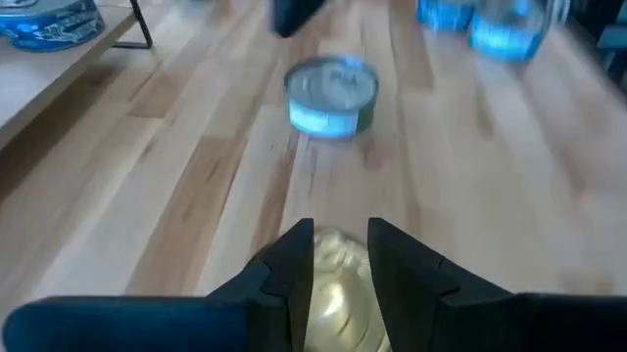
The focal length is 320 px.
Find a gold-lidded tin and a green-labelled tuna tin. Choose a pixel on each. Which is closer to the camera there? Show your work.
Gold-lidded tin: at (345, 327), depth ≈ 18.0 cm
Green-labelled tuna tin: at (331, 83), depth ≈ 27.5 cm
Comparison: 18.0 < 27.5
Answer: gold-lidded tin
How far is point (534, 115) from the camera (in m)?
0.30
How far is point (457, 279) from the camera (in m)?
0.06
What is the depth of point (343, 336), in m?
0.18
